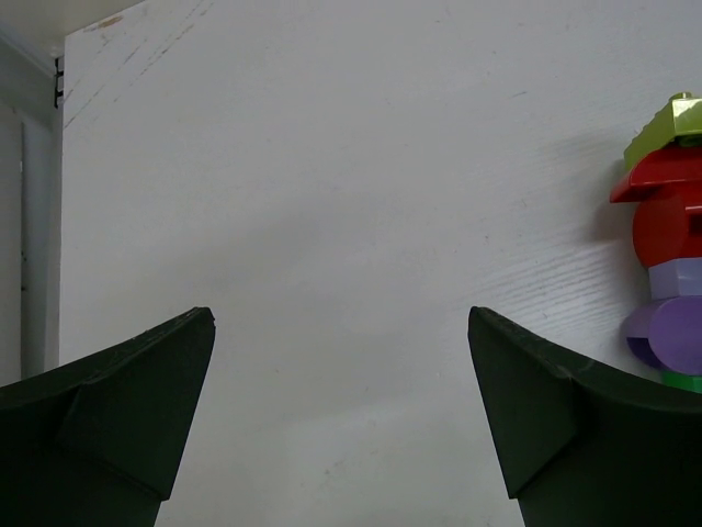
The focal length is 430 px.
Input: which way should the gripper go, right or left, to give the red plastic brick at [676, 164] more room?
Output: Left.
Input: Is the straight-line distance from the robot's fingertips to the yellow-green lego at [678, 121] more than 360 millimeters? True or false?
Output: False.
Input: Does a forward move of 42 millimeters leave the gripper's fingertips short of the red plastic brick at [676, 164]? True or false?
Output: True.
